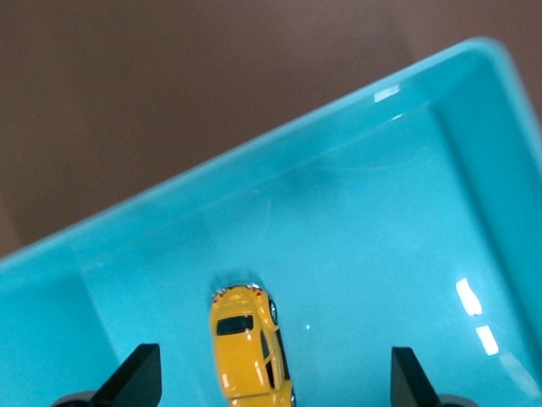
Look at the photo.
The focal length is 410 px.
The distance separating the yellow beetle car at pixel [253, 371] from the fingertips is 120 mm.
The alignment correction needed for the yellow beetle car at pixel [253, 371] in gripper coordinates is 23 mm to the left and 60 mm down.
